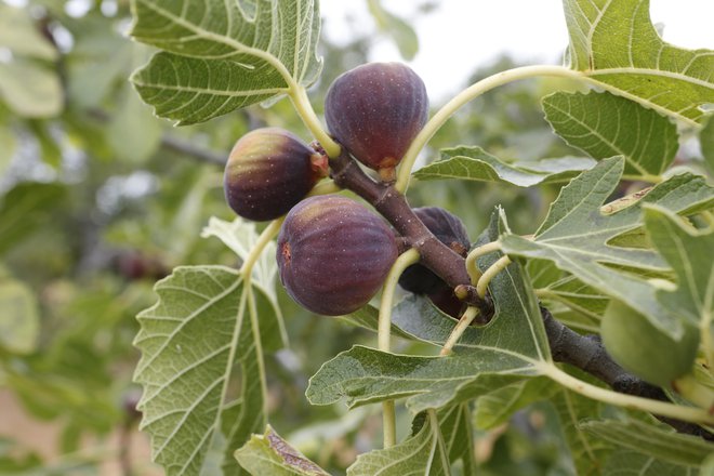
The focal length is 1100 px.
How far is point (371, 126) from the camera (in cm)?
42.6
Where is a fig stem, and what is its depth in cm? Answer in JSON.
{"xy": [387, 332], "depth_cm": 40.6}
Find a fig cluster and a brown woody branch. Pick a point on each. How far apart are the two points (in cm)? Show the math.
Fig cluster: pixel (332, 225), depth ≈ 40.7 cm
Brown woody branch: pixel (460, 279), depth ≈ 41.4 cm
Offset in the image plane ≈ 5.2 cm
Depth offset = 41.4 − 40.7 = 0.7 cm
Distance = √(offset in the image plane² + depth offset²) = √(5.2² + 0.7²) = 5.2 cm
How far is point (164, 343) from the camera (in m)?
0.486
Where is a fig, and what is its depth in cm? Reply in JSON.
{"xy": [333, 254], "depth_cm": 40.5}
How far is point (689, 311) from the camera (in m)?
0.327
